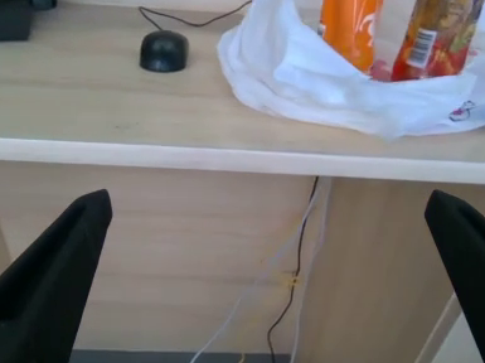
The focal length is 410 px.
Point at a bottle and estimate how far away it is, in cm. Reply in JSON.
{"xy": [360, 3], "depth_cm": 39.2}
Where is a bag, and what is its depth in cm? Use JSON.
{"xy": [294, 80], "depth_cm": 28.6}
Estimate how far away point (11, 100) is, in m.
0.363
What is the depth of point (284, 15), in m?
0.305
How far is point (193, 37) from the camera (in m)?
0.550
